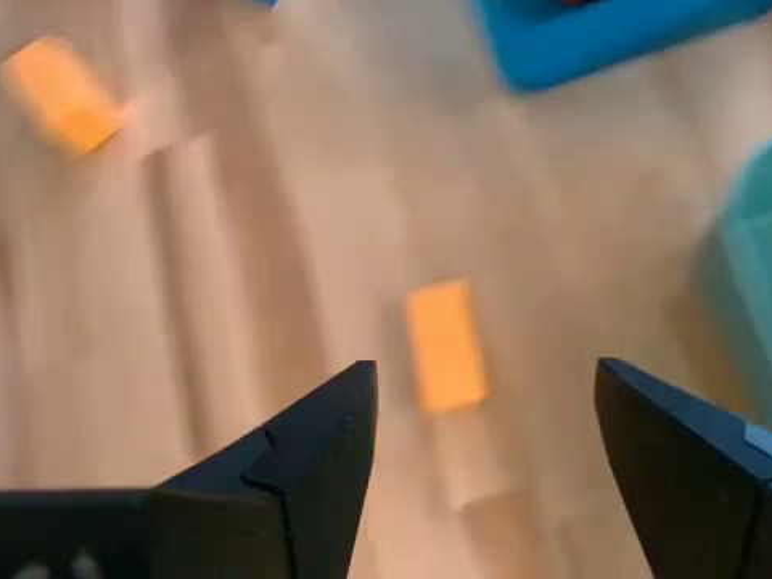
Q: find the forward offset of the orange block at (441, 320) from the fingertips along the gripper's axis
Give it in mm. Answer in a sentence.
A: The forward distance from the fingertips along the approach axis to the orange block at (441, 320) is 148 millimetres.
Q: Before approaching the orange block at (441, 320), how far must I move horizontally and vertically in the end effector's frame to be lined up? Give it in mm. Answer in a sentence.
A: Aligning the claw with the orange block at (441, 320) in the end effector's frame takes 12 millimetres left and 52 millimetres down.
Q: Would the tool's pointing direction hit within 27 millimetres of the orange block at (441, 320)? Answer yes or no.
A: No
